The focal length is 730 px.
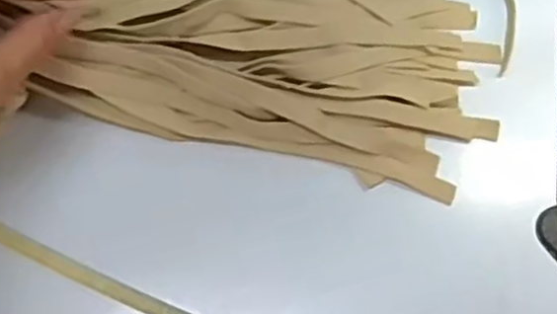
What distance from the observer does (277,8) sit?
378 mm

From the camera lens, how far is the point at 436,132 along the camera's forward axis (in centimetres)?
36.4

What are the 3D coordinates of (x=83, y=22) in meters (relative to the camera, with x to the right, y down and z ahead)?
(-0.098, -0.069, 0.378)

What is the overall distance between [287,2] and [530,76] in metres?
0.134

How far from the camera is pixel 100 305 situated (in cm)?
35.4

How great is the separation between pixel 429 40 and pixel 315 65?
0.062 meters

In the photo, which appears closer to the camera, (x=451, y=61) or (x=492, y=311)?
(x=492, y=311)

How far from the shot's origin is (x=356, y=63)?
369 mm

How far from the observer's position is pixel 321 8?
376 millimetres

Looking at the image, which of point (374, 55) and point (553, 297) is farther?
point (374, 55)

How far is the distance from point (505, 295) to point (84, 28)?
24.5cm

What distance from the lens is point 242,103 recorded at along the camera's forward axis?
36.6 cm

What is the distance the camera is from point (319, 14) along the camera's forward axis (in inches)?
14.74

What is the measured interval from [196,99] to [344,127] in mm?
76

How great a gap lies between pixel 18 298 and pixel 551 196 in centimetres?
26.3

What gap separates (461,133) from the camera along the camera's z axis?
36.4 cm

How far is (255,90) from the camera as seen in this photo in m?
0.361

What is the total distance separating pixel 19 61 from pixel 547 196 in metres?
0.254

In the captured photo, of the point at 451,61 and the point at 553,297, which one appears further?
the point at 451,61

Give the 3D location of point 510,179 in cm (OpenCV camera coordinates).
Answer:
(11.6, 1.1, 35.5)
